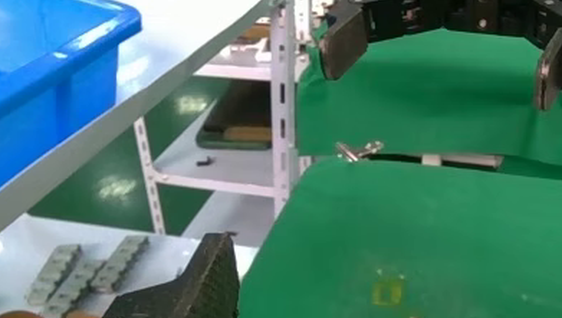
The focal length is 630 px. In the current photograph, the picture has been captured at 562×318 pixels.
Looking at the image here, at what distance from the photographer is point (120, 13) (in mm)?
434

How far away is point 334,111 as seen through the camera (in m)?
1.436

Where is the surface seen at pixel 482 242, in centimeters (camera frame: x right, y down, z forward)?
(24.9, 10.3, 74.1)

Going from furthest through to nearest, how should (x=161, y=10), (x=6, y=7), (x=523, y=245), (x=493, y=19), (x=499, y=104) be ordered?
(x=499, y=104), (x=523, y=245), (x=161, y=10), (x=6, y=7), (x=493, y=19)

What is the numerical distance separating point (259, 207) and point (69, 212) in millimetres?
687

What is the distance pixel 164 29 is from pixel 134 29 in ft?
0.510

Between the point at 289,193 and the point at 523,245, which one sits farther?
the point at 289,193

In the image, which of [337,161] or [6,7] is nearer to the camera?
[6,7]

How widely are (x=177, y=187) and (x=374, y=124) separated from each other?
954mm

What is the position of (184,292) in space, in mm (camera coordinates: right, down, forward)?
(-19, 27, 129)

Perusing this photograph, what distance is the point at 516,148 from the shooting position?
1.394m

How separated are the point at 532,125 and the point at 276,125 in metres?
0.751

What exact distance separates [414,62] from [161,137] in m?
1.484

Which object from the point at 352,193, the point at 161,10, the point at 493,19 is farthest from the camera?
the point at 352,193

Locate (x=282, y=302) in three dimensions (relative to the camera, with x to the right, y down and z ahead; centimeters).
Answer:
(0.3, 15.6, 67.6)

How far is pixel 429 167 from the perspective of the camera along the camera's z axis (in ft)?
2.958

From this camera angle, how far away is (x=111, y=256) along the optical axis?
3.027 feet

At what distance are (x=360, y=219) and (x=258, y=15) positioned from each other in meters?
0.284

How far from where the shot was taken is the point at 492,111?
136.5 centimetres

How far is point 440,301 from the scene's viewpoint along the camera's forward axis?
0.659 m

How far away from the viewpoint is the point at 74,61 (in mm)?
380

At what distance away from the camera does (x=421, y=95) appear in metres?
1.382

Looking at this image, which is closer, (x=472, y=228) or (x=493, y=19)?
(x=493, y=19)
